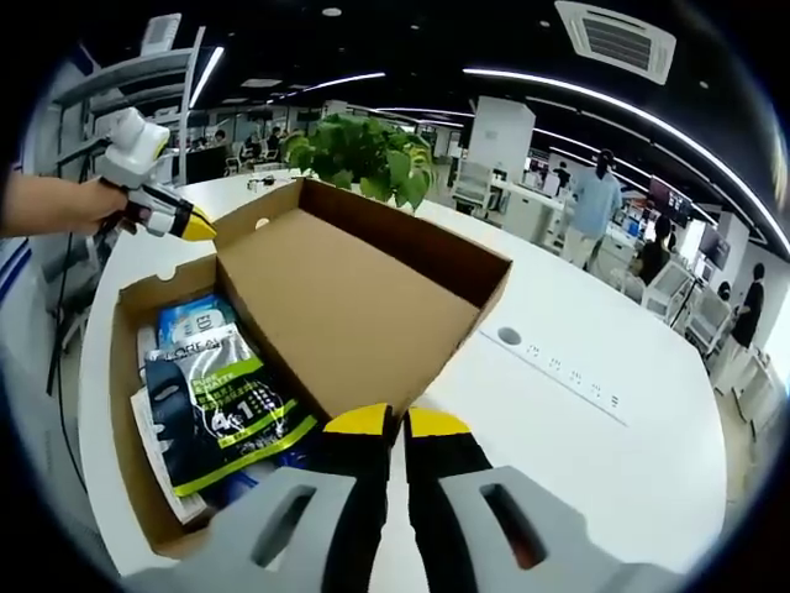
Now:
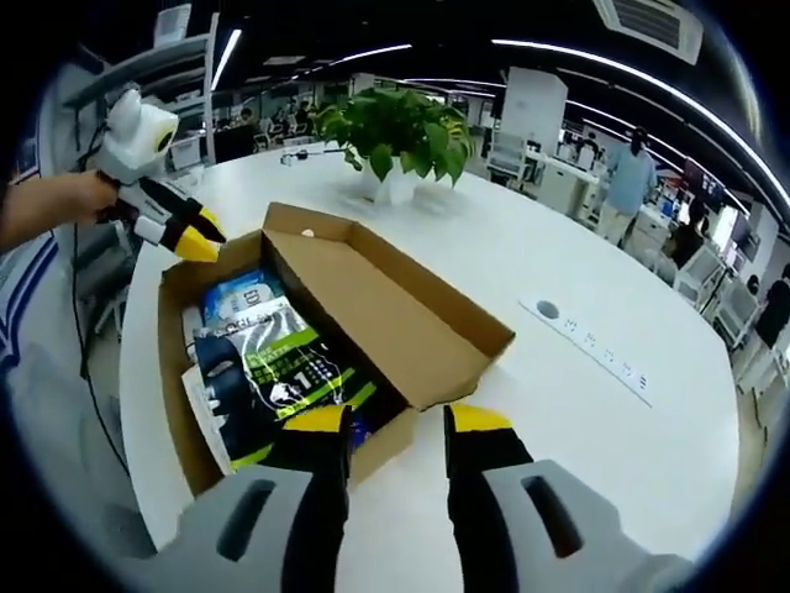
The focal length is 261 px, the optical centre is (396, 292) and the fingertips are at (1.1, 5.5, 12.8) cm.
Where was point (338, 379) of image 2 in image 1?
[280, 410]
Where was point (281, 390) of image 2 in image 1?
[223, 419]
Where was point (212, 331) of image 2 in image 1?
[163, 355]
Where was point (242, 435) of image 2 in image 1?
[184, 461]
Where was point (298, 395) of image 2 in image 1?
[239, 425]
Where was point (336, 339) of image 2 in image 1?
[278, 369]
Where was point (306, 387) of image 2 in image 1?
[248, 417]
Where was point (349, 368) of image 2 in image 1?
[292, 400]
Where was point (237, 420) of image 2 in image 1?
[180, 446]
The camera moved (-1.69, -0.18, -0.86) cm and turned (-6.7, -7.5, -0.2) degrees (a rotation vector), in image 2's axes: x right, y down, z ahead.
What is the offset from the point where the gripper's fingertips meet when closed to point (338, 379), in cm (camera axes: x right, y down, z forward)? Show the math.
Same point in image 1: (280, 410)
Lens distortion: too large to triangulate
Depth ~ 18.4 cm
Right of the camera ~ -4.3 cm
Down from the camera ~ 6.6 cm
From the fingertips = (right, down, depth) - fingertips = (-4.3, 6.6, 18.4) - (1.1, 5.5, 12.8) = (-5.4, 1.1, 5.6) cm
Between the fingers? no
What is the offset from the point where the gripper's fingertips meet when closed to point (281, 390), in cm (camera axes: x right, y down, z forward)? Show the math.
Same point in image 1: (223, 419)
Lens distortion: too large to triangulate
Depth ~ 17.1 cm
Right of the camera ~ -8.5 cm
Down from the camera ~ 7.3 cm
From the fingertips = (right, down, depth) - fingertips = (-8.5, 7.3, 17.1) - (1.1, 5.5, 12.8) = (-9.6, 1.8, 4.3) cm
Between the fingers? no
